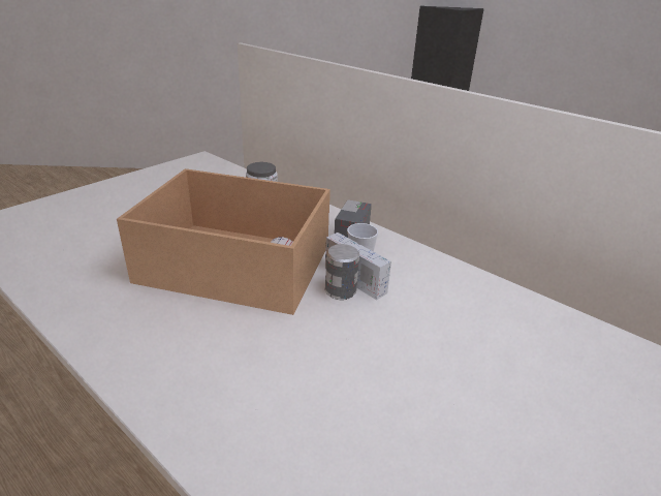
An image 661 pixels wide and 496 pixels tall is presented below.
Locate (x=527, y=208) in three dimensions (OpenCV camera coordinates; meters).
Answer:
(0.532, -0.107, 1.312)

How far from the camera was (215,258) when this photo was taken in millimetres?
1034

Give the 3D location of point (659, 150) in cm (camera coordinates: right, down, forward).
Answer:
(72.0, -21.4, 106.3)

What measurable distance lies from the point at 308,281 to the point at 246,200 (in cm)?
30.2

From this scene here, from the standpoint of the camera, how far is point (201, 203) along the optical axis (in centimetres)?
132.8

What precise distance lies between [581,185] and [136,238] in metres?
1.060

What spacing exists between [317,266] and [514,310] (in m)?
0.477

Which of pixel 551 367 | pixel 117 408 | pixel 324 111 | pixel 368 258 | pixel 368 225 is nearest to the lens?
pixel 117 408

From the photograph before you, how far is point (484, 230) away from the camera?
1424 mm

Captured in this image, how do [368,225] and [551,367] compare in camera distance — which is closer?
[551,367]

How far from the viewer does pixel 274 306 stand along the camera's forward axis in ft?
3.480

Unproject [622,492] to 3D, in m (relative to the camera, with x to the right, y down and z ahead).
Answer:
(0.441, 0.369, 0.734)

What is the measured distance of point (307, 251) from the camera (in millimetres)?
1089

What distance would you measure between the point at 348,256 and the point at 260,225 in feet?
1.147

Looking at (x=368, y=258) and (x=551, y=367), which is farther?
(x=368, y=258)

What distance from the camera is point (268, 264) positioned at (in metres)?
1.006

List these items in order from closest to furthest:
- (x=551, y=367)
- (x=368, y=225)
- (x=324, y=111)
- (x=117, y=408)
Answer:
1. (x=117, y=408)
2. (x=551, y=367)
3. (x=368, y=225)
4. (x=324, y=111)

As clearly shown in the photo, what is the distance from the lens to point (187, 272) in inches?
42.25

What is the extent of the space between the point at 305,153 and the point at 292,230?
59.0cm

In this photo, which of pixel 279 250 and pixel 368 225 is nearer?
pixel 279 250

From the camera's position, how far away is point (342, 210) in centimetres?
132.4

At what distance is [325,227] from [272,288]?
0.274m

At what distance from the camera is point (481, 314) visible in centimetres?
108.7
